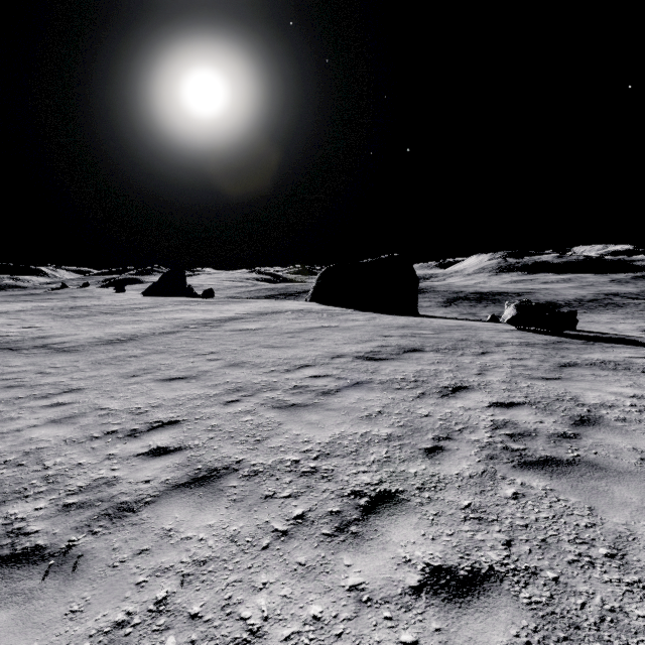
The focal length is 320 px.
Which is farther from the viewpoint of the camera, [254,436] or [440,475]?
[254,436]

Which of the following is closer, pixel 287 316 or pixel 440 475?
pixel 440 475

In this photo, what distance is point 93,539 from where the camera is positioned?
125 inches

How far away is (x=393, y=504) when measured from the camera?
11.3 feet

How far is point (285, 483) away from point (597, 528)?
123 inches

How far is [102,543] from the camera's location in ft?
10.2

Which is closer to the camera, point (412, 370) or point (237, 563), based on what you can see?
point (237, 563)

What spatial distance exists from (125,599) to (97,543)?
0.85 m

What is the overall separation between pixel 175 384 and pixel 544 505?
7.69 m

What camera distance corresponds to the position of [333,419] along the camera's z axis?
5625 mm

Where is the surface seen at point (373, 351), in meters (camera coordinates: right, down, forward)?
(1.72, 0.97, 10.89)

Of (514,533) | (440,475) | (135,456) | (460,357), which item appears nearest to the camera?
(514,533)

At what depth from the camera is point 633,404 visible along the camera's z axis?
575 centimetres

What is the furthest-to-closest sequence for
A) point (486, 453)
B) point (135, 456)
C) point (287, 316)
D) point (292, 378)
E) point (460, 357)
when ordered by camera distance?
point (287, 316)
point (460, 357)
point (292, 378)
point (135, 456)
point (486, 453)

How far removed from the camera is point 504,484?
12.1 ft

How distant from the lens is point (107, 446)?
5062 millimetres

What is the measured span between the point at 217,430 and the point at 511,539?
14.1ft

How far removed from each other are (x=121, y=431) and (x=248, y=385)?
279cm

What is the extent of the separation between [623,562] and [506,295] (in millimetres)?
88054

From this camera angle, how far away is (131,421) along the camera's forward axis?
236 inches

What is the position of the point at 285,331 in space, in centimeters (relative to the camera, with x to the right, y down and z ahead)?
(-176, 41, 1541)

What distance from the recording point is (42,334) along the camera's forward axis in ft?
58.9

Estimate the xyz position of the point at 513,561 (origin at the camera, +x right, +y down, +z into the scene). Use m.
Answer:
(1.59, 1.99, 2.69)
